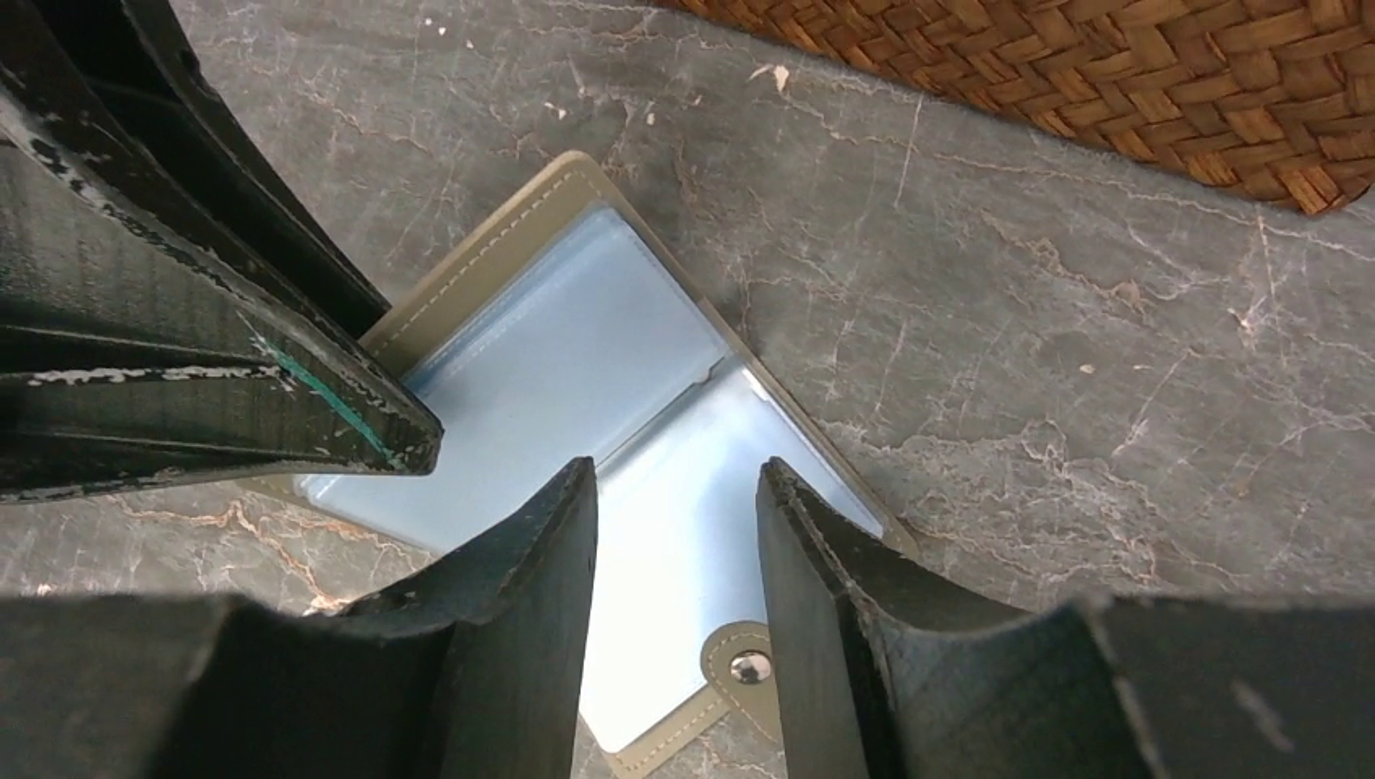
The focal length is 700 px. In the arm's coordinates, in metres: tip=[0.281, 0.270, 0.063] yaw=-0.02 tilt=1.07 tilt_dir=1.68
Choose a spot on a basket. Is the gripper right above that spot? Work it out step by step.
Basket: pixel (1220, 88)
Spot straight below the gripper: (719, 480)
Gap right in the image ≈ 0.115 m
Gap up in the image ≈ 0.079 m
Image right, in the arm's axes = (cos(yaw), sin(yaw)) = (cos(-0.02), sin(-0.02)) = (1.000, -0.020)
Image up, in the arm's axes = (-sin(yaw), cos(yaw)) = (0.020, 1.000)
Move = gap right × image right + gap up × image up = 0.115 × (1.000, -0.020) + 0.079 × (0.020, 1.000) = (0.117, 0.077) m
New position = tip + move = (0.281, 0.270) + (0.117, 0.077) = (0.398, 0.347) m
Distance to move = √(0.117² + 0.077²) = 0.140 m
Lined up (within 0.02 m)? 0.140 ≥ 0.02, so no
